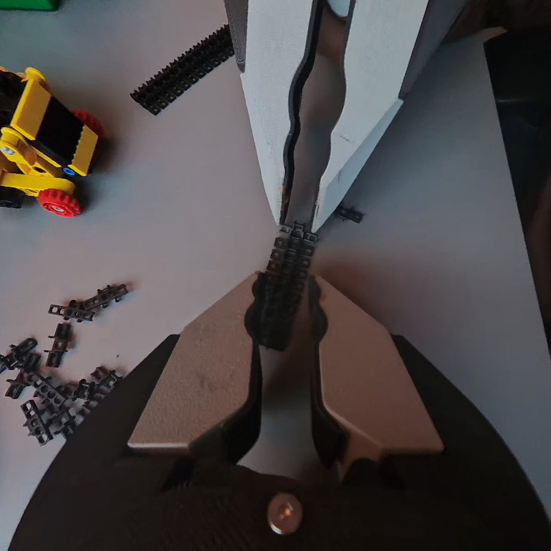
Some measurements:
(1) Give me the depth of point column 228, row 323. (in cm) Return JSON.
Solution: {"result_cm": 9.9}
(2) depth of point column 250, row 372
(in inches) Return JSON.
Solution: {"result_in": 3.1}
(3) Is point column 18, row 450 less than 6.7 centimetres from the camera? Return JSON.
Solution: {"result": false}
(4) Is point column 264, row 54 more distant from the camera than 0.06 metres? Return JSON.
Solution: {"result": true}
